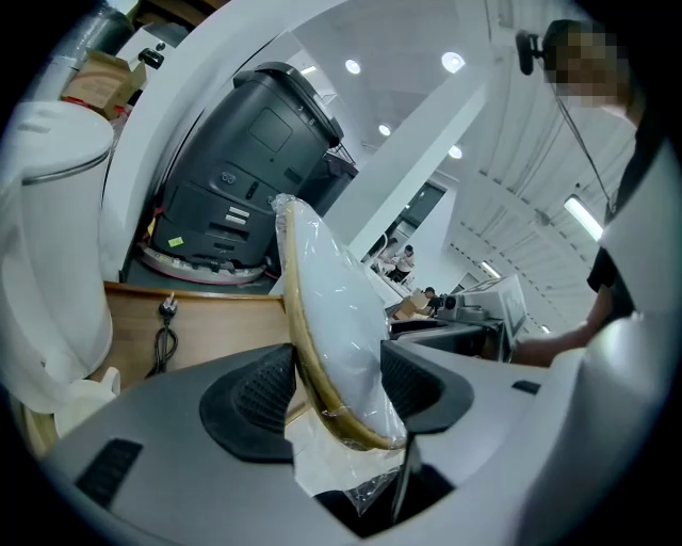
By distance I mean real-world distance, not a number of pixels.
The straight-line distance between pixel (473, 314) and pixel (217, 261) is 92.7 centimeters.
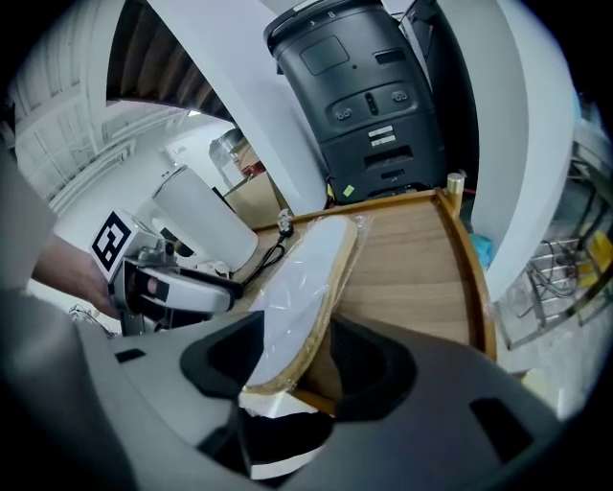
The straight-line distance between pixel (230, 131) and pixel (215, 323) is 208.3 centimeters.
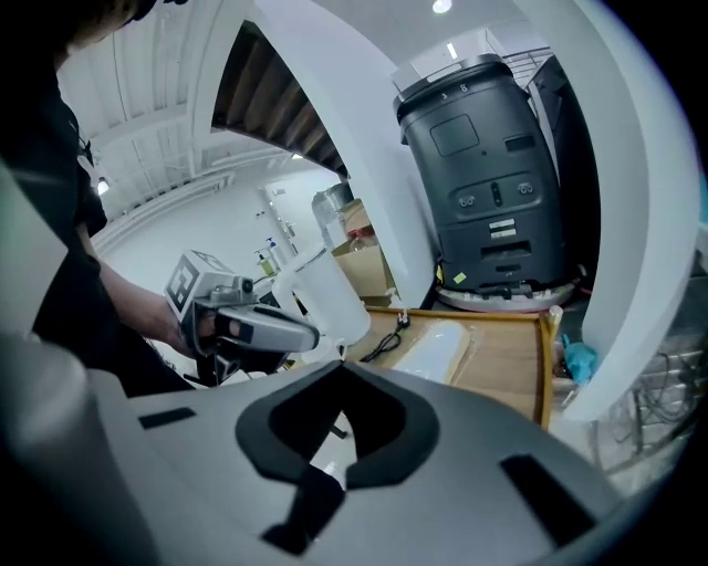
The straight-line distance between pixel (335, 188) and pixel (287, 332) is 201.8 centimeters.
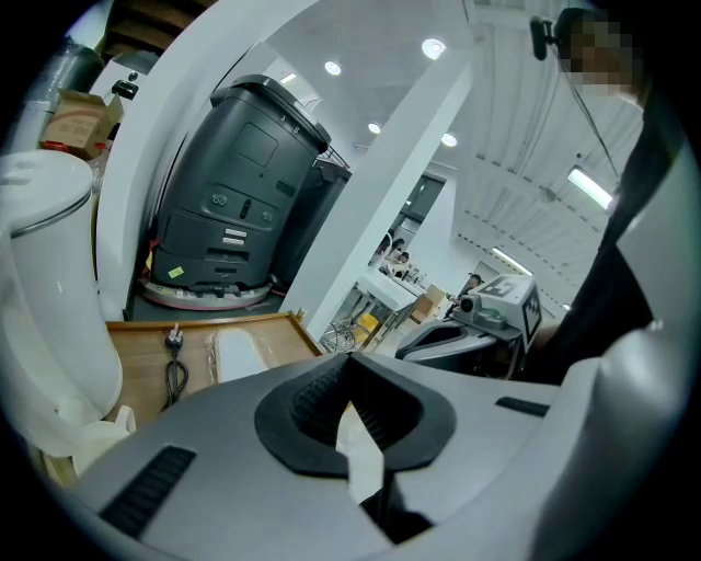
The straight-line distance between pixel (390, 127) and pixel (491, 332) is 99.9 centimeters.
